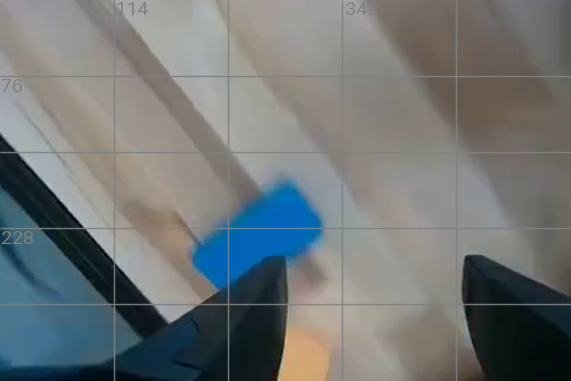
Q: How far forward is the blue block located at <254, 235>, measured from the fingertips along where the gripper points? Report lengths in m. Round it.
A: 0.10 m
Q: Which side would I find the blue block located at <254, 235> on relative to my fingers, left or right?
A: Left
